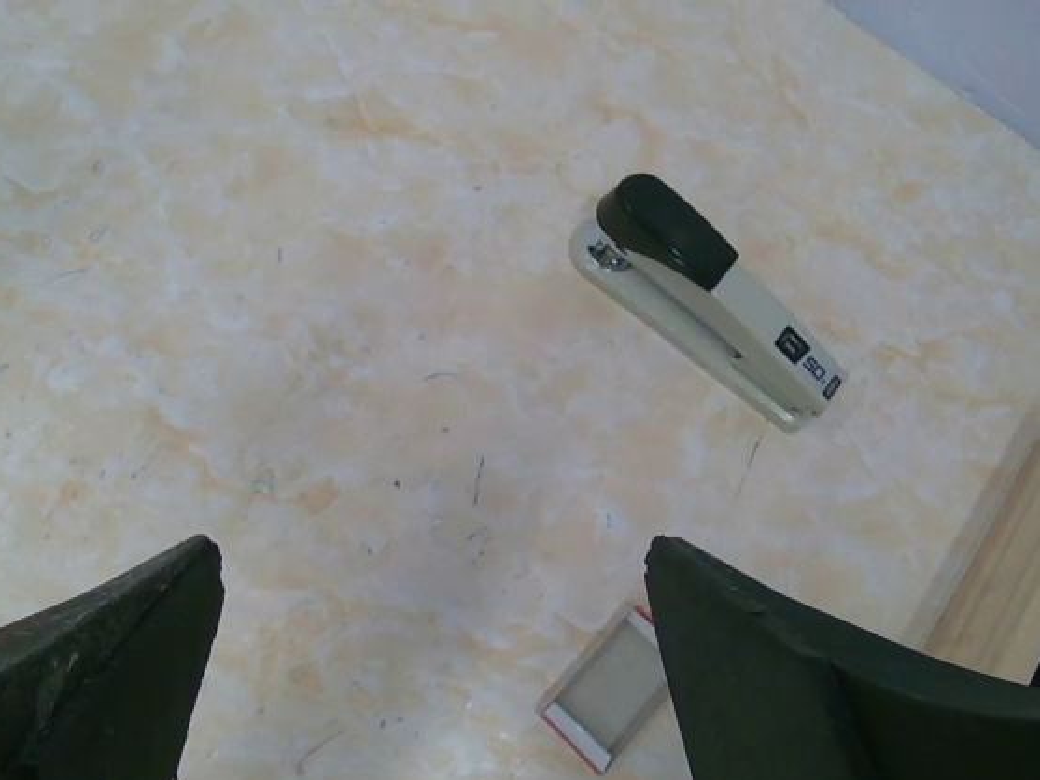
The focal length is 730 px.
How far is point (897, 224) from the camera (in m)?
0.410
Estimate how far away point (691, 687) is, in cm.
12.3
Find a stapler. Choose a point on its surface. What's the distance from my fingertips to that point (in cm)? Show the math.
Where the fingertips would meet: pixel (438, 553), depth: about 14.9 cm
Stapler: pixel (646, 247), depth: about 33.5 cm
Ahead = object depth - fingertip depth = 33.5 - 14.9 = 18.6 cm
Right of the fingertips: about 9.1 cm
Down from the fingertips: about -11.5 cm
Straight-line distance = sqrt(ahead^2 + right^2 + down^2) = sqrt(18.6^2 + 9.1^2 + (-11.5)^2) = 23.7 cm
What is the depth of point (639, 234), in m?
0.332
